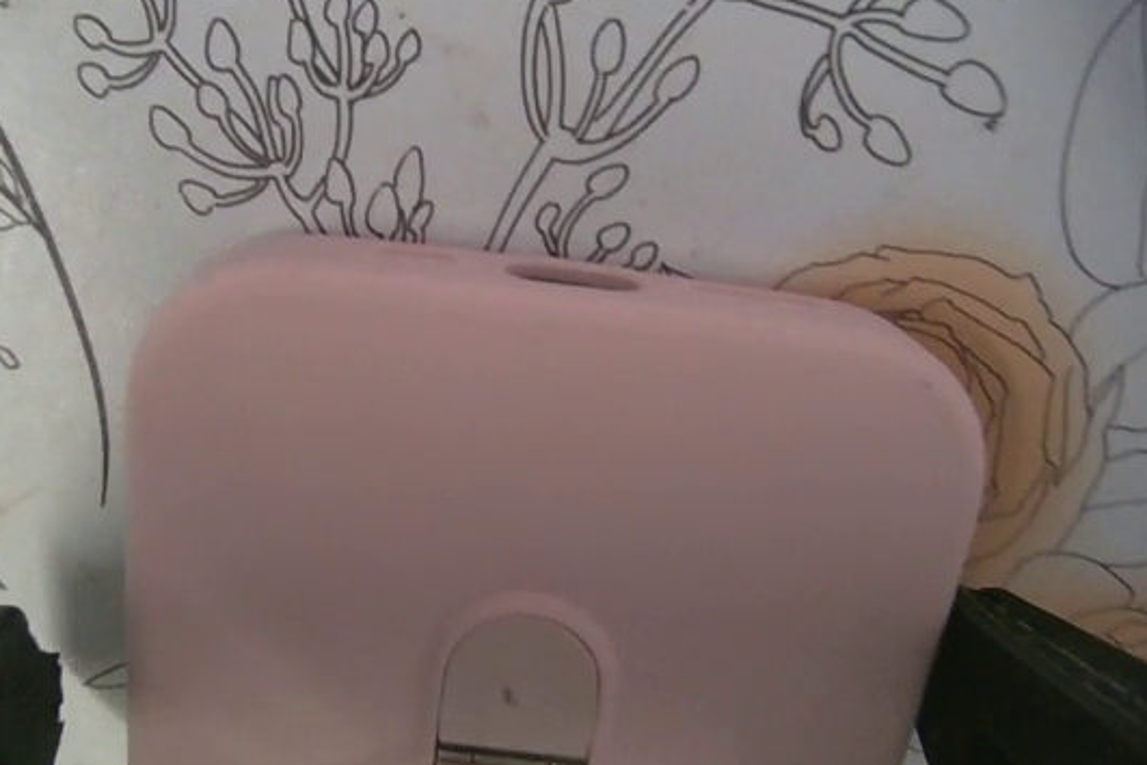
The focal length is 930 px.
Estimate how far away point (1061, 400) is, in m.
0.09
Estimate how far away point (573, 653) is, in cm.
8.4
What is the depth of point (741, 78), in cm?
8.2
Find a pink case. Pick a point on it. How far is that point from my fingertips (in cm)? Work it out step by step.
Where the fingertips would meet: pixel (497, 651), depth ≈ 9.5 cm
Pink case: pixel (649, 459), depth ≈ 7.9 cm
Ahead = object depth − fingertip depth = 7.9 − 9.5 = -1.6 cm
Right of the fingertips ≈ 1.3 cm
Down from the fingertips ≈ -2.2 cm
Straight-line distance = √(ahead² + right² + down²) = √((-1.6)² + 1.3² + (-2.2)²) = 3.0 cm
